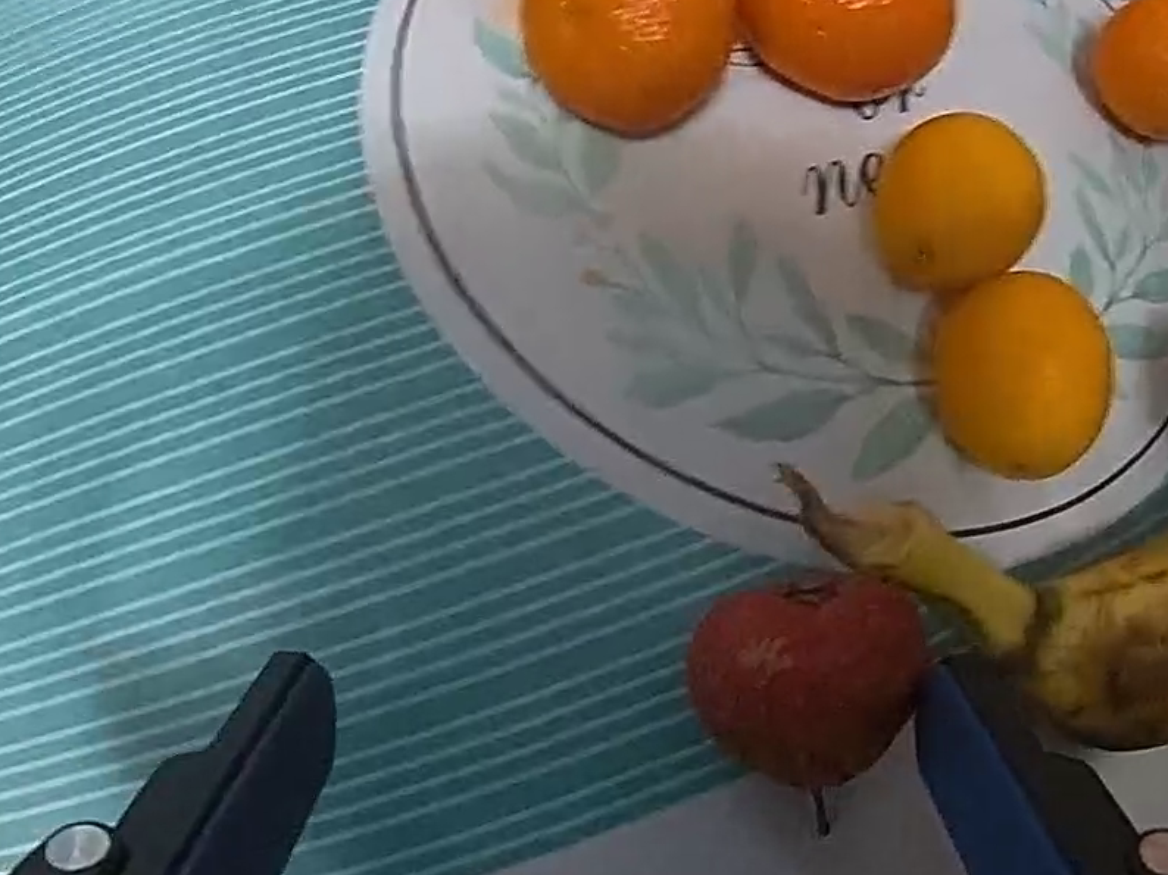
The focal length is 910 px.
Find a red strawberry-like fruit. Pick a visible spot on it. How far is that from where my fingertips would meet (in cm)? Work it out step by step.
Where the fingertips would meet: pixel (611, 667), depth ~ 13.1 cm
Red strawberry-like fruit: pixel (805, 681), depth ~ 11.0 cm
Ahead = object depth - fingertip depth = 11.0 - 13.1 = -2.1 cm
Right of the fingertips ~ 2.5 cm
Down from the fingertips ~ -0.3 cm
Total distance = sqrt(ahead**2 + right**2 + down**2) = sqrt((-2.1)**2 + 2.5**2 + (-0.3)**2) = 3.3 cm
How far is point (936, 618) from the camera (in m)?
0.143
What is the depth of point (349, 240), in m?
0.154
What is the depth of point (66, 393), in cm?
13.9
